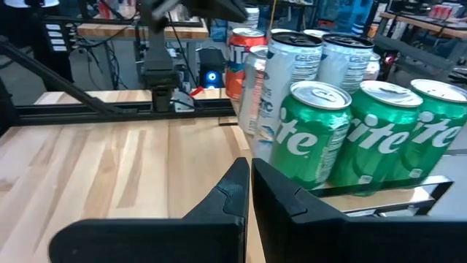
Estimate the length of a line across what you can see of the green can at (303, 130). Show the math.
True size: about 5.8 cm
Opposite edges: (280, 121), (340, 145)
Apparent size = sqrt((340 - 280)^2 + (145 - 121)^2) = 65 px
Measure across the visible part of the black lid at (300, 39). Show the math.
True size: about 5.0 cm
Opposite edges: (272, 35), (321, 42)
Apparent size = sqrt((321 - 272)^2 + (42 - 35)^2) = 49 px
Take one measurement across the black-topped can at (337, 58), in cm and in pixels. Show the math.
True size: about 4.7 cm
Opposite edges: (322, 53), (365, 69)
Apparent size = sqrt((365 - 322)^2 + (69 - 53)^2) = 46 px
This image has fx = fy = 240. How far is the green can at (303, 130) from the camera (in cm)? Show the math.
Depth = focal length * true size / apparent size = 240 * 5.8 / 65 = 21.4 cm
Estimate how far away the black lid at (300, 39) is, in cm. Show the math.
Depth = focal length * true size / apparent size = 240 * 5.0 / 49 = 24.5 cm
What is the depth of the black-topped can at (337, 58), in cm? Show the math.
Depth = focal length * true size / apparent size = 240 * 4.7 / 46 = 24.5 cm
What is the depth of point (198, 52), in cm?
222.3
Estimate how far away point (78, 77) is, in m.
1.899
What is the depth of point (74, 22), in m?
1.466
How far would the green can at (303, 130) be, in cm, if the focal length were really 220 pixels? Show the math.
Depth = focal length * true size / apparent size = 220 * 5.8 / 65 = 19.6 cm
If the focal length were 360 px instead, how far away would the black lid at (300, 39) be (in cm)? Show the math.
Depth = focal length * true size / apparent size = 360 * 5.0 / 49 = 36.7 cm
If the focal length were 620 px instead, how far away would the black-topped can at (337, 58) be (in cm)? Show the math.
Depth = focal length * true size / apparent size = 620 * 4.7 / 46 = 63.3 cm
